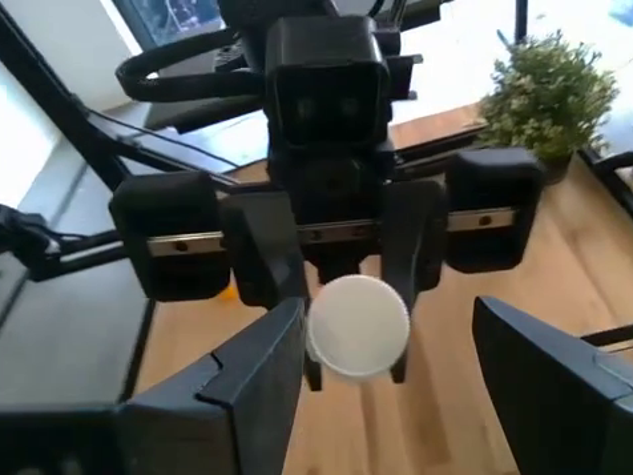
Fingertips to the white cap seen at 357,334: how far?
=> 12 millimeters
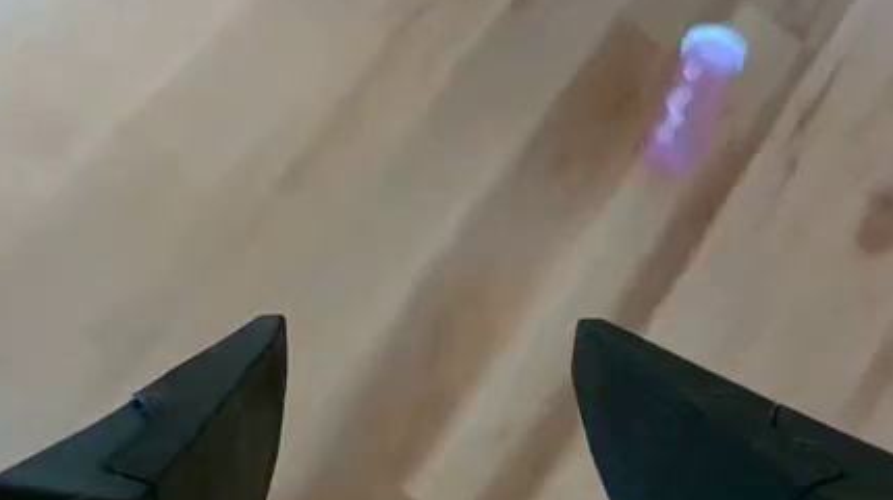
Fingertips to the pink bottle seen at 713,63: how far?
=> 252 millimeters
